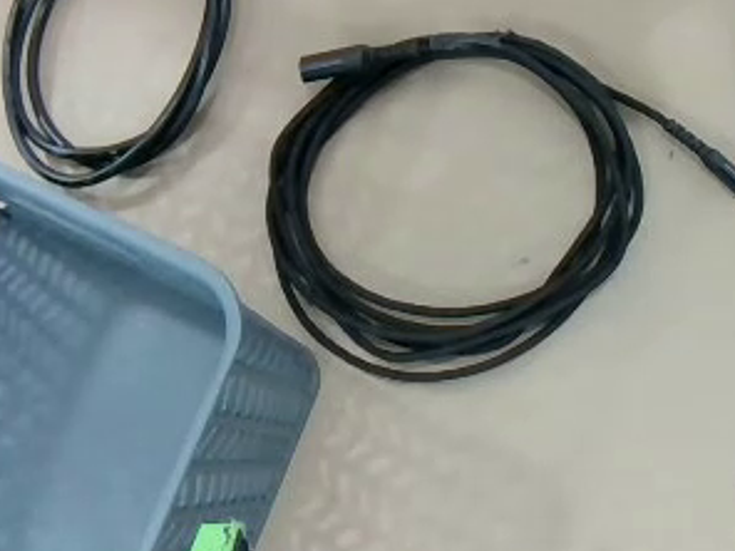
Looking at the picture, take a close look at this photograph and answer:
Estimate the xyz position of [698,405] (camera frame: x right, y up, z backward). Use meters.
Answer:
(0.141, -0.057, -0.365)

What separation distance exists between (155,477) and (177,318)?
7.6cm

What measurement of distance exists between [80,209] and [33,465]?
18.3 cm

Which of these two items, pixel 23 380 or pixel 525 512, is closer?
pixel 525 512

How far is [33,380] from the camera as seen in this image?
435 millimetres

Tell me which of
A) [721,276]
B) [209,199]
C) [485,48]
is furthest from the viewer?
[209,199]

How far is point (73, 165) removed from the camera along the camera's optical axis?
455mm

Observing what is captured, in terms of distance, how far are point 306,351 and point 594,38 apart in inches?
7.80

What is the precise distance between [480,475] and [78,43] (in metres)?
0.315

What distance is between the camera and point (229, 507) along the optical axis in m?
0.340

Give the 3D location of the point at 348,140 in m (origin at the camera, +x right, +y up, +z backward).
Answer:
(-0.010, 0.064, -0.424)

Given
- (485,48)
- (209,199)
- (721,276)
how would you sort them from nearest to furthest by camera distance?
(721,276) < (485,48) < (209,199)

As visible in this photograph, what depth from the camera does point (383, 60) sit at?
1.343 feet

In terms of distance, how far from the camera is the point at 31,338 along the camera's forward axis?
440 mm

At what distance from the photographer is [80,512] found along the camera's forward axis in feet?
1.366

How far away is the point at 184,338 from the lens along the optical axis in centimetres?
41.9

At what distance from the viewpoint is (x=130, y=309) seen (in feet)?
1.406

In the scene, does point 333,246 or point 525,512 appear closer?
point 525,512

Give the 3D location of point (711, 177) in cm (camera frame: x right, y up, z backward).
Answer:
(15.4, 4.4, -38.2)

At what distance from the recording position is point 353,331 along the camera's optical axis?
0.401m

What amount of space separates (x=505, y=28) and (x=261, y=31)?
0.125 metres

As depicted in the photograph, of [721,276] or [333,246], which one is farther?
[333,246]

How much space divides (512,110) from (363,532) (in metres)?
0.204
